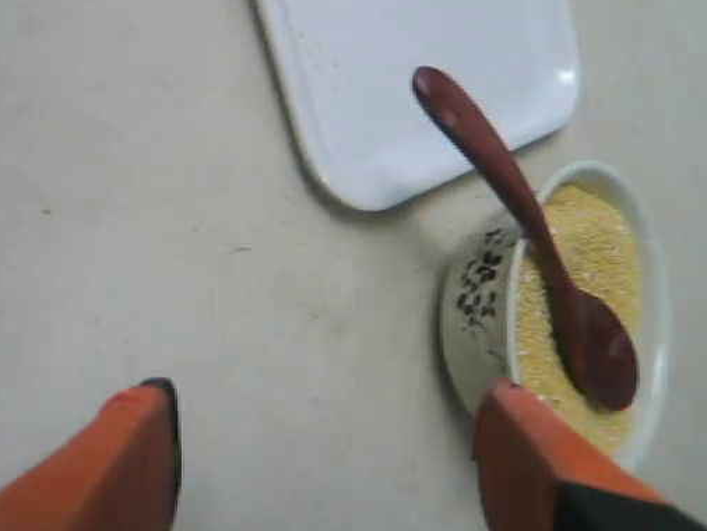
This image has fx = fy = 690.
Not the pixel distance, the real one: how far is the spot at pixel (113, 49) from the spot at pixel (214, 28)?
0.036 meters
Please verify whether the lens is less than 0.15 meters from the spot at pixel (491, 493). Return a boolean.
true
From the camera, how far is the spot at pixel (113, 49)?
0.190 meters
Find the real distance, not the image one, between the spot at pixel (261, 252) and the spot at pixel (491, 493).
0.129 meters
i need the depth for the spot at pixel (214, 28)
0.213 meters
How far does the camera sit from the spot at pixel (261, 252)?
0.225 meters
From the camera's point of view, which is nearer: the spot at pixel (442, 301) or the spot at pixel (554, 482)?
the spot at pixel (554, 482)
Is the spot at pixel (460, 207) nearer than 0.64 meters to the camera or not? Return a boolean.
true
